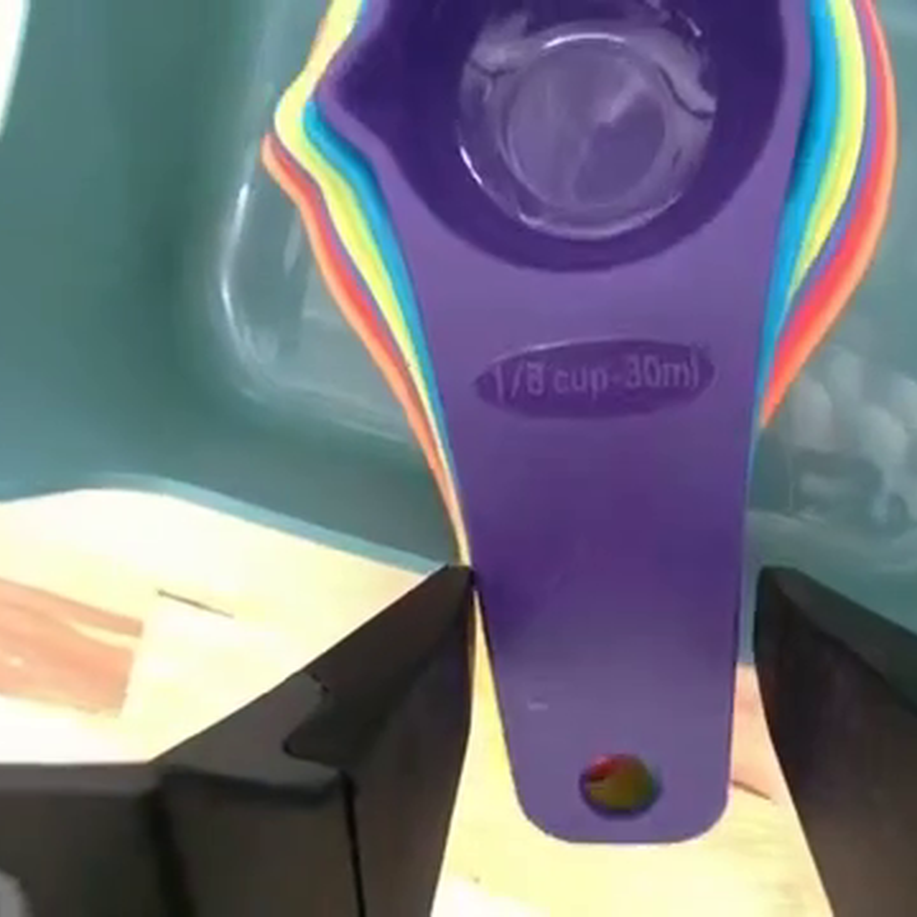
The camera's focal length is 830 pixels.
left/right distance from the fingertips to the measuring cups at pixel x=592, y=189 Left: 0.5 cm
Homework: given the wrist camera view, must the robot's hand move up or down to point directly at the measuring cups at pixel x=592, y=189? Up
